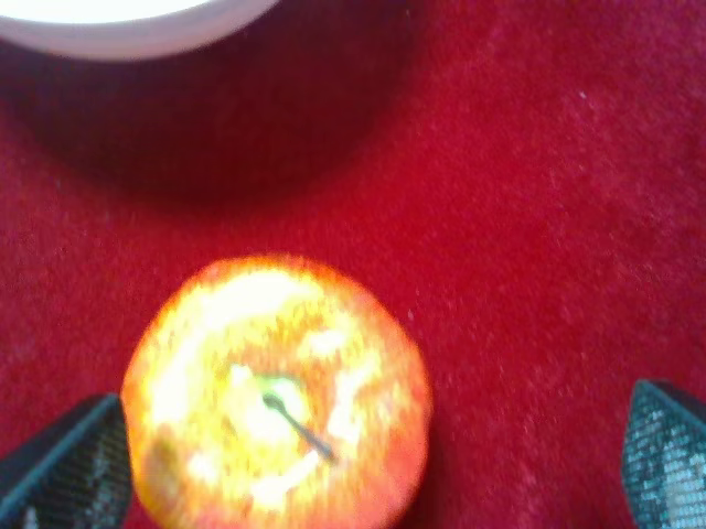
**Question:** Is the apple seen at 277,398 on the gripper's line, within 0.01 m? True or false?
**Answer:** false

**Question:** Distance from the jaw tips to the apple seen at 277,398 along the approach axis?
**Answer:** 2.3 cm

